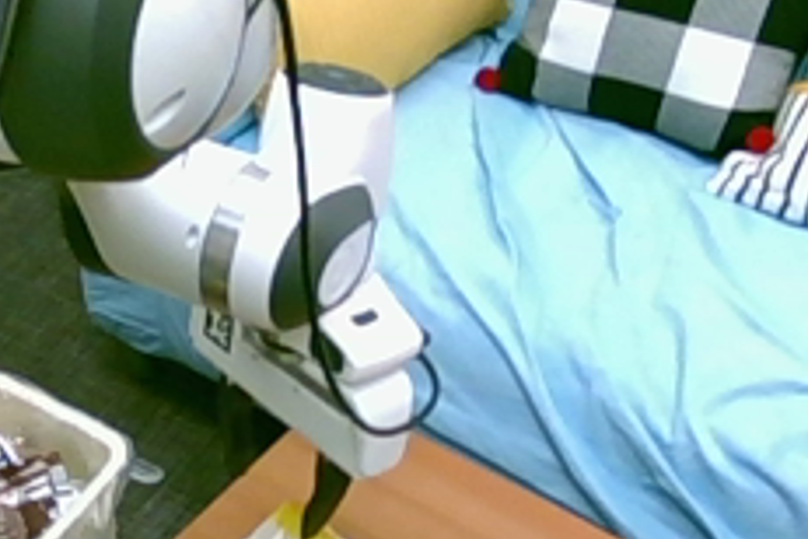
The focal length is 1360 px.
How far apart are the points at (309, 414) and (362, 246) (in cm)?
16.6
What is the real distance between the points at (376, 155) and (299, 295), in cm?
11.6
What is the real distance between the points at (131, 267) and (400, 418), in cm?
21.5
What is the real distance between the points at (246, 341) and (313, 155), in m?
0.211
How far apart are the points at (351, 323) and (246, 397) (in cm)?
15.5
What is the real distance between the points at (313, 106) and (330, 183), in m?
0.051
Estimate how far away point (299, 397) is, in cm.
95.3
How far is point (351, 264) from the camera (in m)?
0.815
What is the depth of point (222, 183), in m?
0.787
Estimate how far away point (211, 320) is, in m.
1.008
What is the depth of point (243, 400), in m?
1.024
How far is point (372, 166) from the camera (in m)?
0.836
